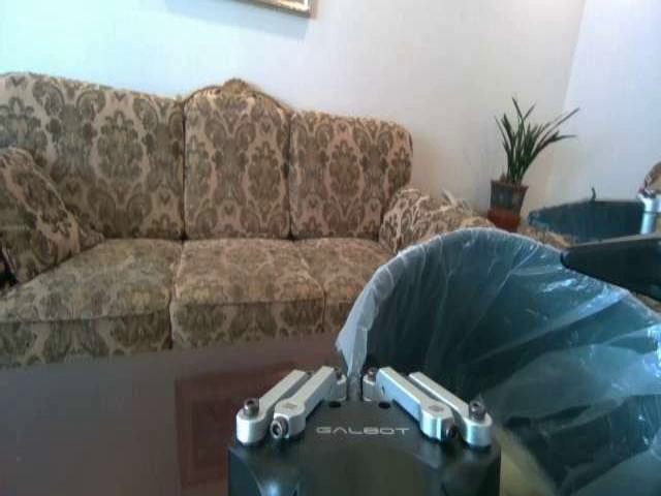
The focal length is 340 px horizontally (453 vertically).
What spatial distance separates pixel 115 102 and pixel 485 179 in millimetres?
2477

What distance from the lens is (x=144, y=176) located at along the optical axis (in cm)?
157.3

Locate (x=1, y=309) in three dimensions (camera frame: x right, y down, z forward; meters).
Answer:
(-1.006, 0.137, 1.014)

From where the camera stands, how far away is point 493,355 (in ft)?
1.101

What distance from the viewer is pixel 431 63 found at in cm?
229.9

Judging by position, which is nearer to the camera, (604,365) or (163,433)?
(604,365)

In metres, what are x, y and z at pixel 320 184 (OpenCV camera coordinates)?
(-0.073, -0.269, 1.846)

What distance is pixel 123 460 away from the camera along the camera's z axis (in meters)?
0.564

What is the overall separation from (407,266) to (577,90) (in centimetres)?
318.8

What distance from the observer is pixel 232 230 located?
1713 millimetres

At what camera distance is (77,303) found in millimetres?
1069

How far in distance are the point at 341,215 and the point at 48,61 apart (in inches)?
61.41

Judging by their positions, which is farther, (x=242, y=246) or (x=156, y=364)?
(x=242, y=246)

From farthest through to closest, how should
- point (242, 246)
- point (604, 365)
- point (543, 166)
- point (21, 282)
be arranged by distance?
point (543, 166) → point (242, 246) → point (21, 282) → point (604, 365)

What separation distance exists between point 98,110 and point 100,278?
0.683 meters

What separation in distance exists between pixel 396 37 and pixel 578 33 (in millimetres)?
1643

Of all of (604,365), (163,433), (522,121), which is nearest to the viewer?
(604,365)

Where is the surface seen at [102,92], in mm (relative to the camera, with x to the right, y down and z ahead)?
(-1043, -532, 1509)

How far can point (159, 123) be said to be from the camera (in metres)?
1.594

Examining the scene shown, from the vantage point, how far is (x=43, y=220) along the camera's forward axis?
120.5 cm

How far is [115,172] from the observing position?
60.19 inches

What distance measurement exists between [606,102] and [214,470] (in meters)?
3.146

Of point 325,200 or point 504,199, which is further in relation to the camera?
point 504,199
